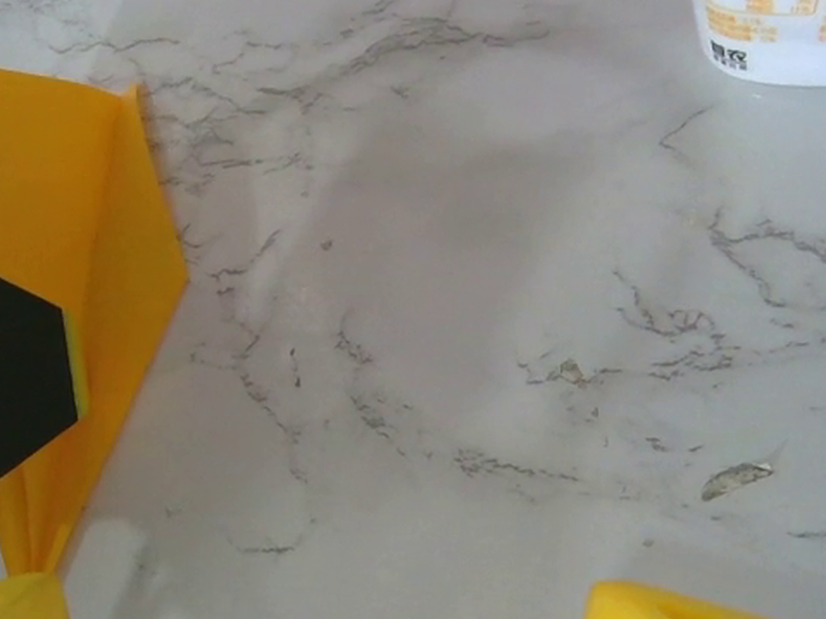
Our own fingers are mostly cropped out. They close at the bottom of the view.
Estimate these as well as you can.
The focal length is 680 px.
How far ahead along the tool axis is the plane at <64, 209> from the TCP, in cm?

Estimated 18.3cm.

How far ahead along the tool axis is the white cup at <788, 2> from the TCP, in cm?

Estimated 8.3cm.

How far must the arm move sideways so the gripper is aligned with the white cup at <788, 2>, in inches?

From here, 3.6in right.

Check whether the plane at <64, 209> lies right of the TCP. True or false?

false

